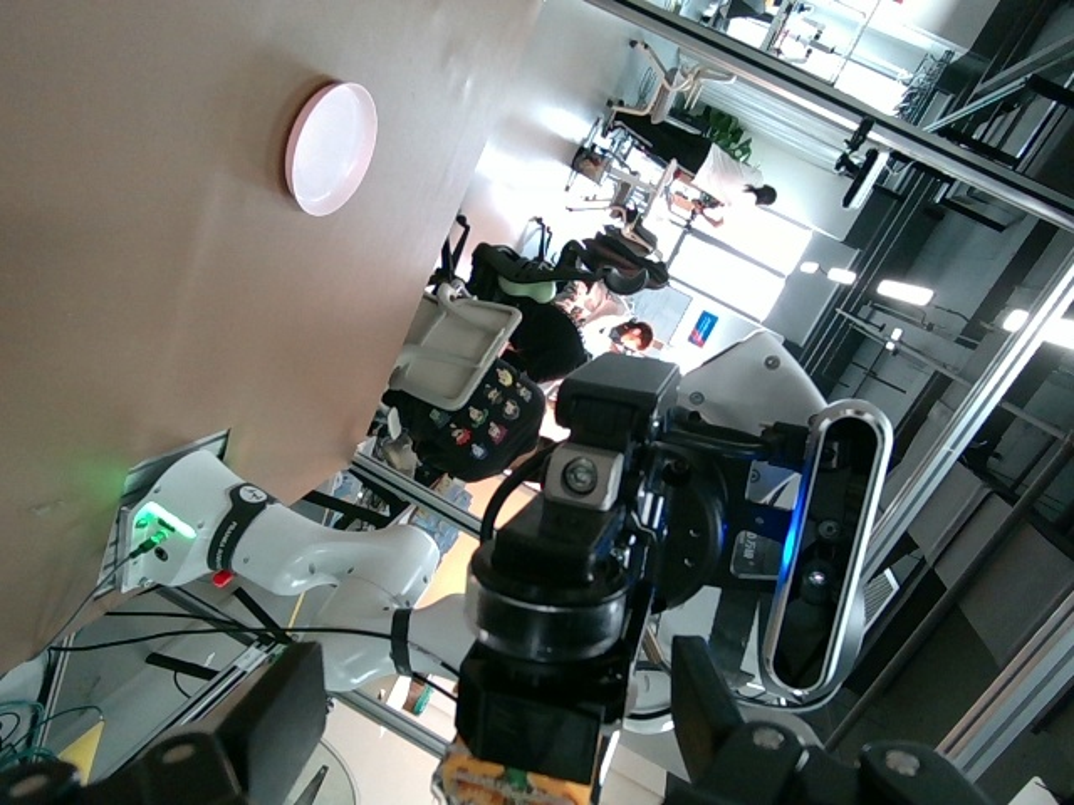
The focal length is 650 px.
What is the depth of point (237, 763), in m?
0.112
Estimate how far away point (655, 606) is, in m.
0.304
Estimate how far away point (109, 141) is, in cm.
58.8
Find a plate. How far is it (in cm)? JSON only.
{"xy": [333, 133], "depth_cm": 87.3}
